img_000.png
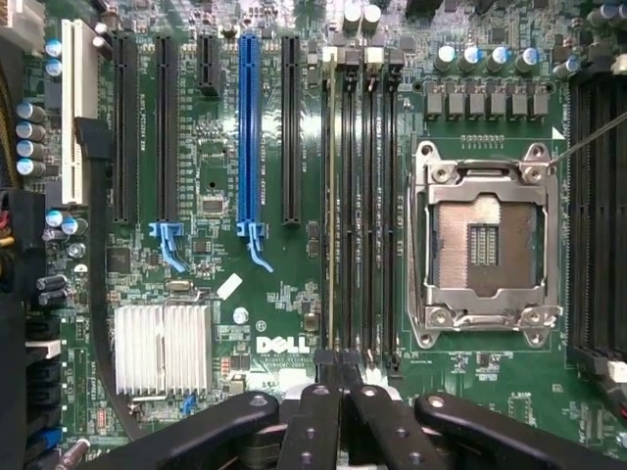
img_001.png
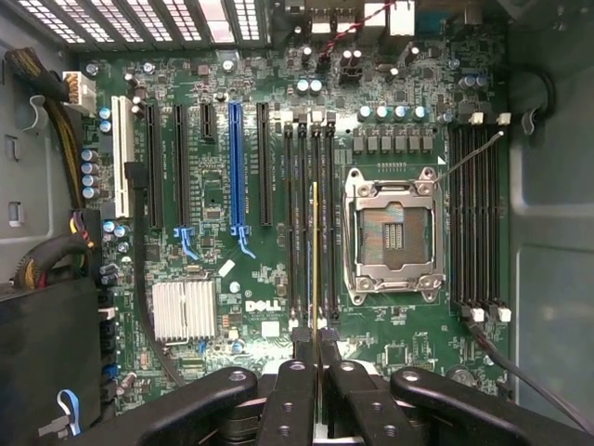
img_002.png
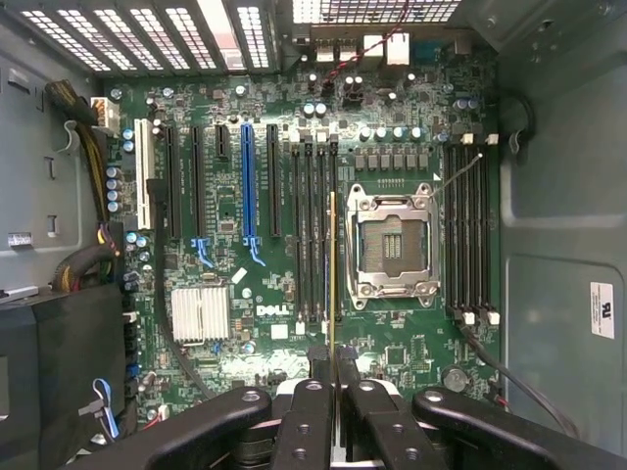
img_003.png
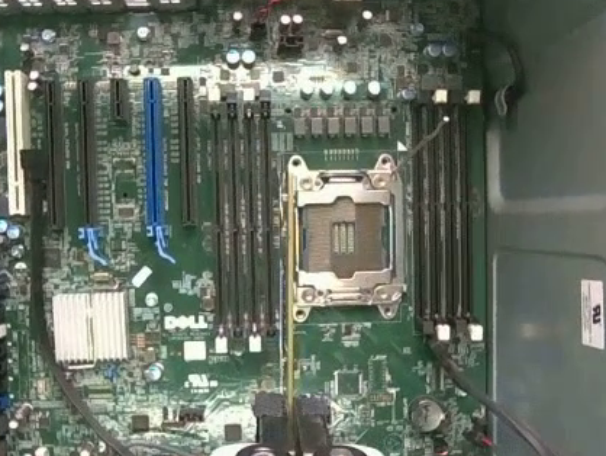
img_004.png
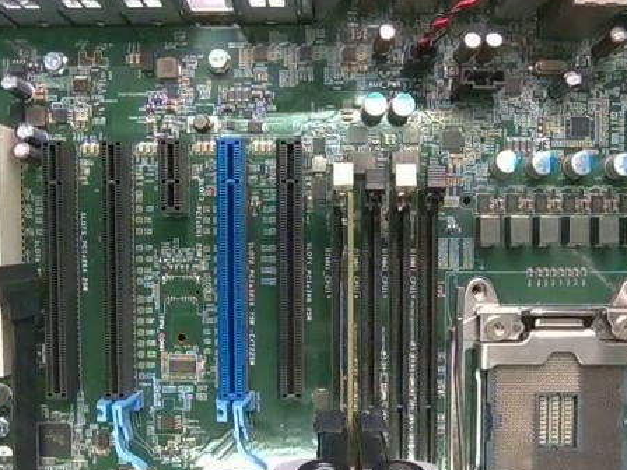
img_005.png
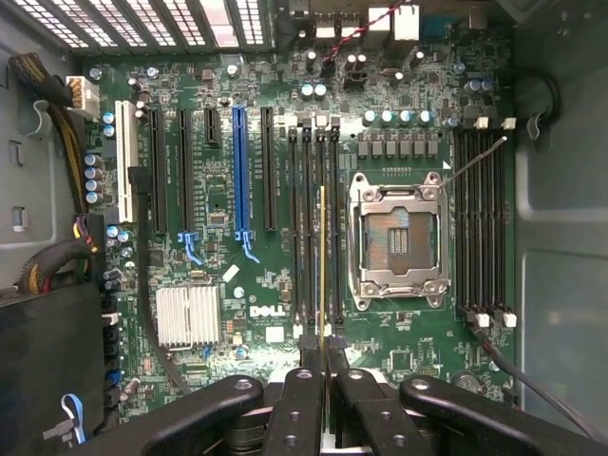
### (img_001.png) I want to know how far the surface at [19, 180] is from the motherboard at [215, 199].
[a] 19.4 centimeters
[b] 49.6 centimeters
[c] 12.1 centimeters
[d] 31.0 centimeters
[c]

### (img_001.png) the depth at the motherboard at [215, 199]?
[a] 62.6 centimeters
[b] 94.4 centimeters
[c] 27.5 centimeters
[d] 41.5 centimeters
[c]

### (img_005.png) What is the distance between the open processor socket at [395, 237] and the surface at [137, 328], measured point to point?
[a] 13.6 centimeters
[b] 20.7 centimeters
[b]

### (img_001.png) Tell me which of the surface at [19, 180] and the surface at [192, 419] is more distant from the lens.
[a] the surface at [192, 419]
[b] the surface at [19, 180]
[b]

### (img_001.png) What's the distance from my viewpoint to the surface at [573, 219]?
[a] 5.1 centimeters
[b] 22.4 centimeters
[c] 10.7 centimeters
[b]

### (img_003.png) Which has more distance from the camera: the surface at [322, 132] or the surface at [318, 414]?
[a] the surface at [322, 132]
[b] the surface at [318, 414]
[a]

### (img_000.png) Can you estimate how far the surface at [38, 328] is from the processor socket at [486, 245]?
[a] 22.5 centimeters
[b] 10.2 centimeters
[a]

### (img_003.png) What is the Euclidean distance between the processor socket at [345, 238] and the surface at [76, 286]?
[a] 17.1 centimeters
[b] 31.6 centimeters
[a]

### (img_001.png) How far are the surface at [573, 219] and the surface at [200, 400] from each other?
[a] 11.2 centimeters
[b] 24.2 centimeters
[b]

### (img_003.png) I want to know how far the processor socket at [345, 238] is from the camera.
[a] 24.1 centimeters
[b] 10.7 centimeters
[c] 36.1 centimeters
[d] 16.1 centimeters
[c]

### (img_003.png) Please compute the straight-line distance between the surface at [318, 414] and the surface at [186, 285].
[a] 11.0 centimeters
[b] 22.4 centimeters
[b]

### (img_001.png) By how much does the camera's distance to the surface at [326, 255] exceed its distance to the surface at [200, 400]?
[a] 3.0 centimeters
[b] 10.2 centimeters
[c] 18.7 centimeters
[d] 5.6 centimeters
[c]

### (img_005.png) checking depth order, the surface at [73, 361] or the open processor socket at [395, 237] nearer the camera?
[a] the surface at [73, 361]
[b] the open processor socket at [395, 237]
[a]

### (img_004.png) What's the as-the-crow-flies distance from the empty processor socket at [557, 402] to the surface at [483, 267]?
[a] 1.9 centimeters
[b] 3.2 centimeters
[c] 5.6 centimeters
[c]

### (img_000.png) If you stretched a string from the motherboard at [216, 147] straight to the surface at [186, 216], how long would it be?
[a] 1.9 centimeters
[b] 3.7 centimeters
[b]

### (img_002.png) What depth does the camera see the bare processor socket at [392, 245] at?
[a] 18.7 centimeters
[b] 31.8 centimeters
[b]

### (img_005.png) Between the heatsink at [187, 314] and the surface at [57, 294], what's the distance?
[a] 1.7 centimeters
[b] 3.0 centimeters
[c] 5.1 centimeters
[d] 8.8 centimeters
[d]

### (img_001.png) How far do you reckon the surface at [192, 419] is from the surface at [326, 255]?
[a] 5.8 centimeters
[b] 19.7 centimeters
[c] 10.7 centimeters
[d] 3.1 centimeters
[b]

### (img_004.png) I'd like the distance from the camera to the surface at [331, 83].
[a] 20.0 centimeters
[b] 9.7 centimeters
[a]

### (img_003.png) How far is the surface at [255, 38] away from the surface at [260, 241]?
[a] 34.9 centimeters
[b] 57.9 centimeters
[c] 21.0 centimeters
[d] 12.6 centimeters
[d]

